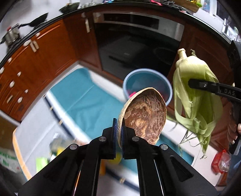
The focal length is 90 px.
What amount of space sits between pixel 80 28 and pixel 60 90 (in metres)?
0.664

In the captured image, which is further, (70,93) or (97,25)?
(97,25)

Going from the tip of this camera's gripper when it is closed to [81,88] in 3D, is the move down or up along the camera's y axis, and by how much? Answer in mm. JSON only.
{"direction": "up", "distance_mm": 72}

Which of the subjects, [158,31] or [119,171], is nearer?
[119,171]

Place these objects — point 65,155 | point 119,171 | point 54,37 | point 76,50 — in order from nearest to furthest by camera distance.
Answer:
point 65,155
point 119,171
point 54,37
point 76,50

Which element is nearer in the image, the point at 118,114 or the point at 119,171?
the point at 119,171

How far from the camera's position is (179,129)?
68.0 cm

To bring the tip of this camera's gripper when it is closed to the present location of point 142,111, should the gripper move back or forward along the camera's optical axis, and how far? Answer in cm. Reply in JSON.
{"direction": "forward", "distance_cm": 2.4}

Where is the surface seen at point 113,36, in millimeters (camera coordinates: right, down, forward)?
(-29, -409, 521)

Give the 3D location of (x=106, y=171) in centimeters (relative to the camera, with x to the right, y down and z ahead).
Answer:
(-3.2, 20.1, 19.3)

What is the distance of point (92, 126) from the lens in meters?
0.266

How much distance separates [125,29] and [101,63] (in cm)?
49.6

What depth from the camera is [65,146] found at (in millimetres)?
186

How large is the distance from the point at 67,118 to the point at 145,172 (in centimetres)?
31.0

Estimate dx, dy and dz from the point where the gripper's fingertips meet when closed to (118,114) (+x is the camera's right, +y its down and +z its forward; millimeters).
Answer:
(1, 17, 153)

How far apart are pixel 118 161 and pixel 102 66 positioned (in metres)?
0.861

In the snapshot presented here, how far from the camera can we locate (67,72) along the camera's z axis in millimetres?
1114

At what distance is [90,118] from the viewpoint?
0.280 metres

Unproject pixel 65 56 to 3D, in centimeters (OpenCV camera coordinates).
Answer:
(-66.7, -53.2, 95.2)

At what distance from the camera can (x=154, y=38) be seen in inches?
14.47

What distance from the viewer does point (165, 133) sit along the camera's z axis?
0.683 m

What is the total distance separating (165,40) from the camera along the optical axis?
0.338 metres

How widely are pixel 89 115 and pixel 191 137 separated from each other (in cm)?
92.1

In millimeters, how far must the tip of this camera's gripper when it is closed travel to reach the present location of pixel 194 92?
157

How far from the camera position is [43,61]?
73.8cm

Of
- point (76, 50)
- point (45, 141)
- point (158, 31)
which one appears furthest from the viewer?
point (76, 50)

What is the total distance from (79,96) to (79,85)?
0.195 ft
